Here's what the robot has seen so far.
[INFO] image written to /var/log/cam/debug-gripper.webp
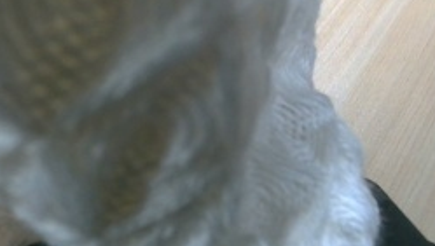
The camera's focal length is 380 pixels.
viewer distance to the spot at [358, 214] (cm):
6.8
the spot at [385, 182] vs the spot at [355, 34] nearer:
spot at [385, 182]
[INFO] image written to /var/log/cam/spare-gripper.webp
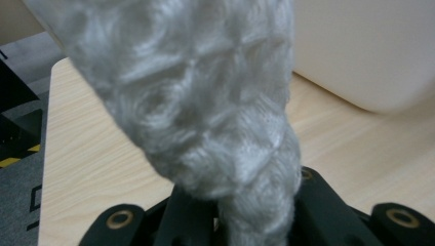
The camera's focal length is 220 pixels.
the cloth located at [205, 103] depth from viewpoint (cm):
5.3
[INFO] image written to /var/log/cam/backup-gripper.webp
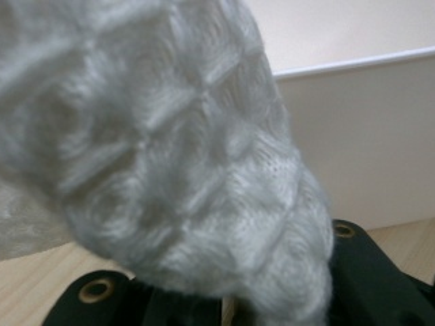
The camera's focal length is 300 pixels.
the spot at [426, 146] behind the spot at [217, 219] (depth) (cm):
6.6
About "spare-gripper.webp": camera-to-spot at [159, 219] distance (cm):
7.1
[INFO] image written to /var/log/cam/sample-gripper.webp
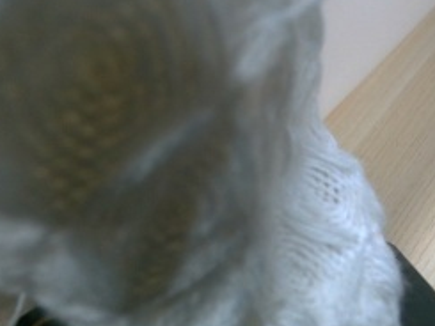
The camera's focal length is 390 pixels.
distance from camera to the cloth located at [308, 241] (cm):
6.3
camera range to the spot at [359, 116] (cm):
17.5
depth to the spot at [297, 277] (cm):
6.1
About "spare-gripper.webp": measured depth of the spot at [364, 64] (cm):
22.5
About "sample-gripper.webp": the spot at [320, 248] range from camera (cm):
6.3
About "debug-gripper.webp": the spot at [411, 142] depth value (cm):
18.9
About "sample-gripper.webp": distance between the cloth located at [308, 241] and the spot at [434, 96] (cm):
14.5
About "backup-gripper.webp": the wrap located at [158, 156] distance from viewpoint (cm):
5.2
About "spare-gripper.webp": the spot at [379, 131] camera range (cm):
23.4
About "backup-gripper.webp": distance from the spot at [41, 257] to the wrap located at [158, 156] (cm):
22.3
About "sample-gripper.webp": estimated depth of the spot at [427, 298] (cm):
6.5
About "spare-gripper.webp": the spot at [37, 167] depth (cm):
109.4
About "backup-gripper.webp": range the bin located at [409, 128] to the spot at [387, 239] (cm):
11.7
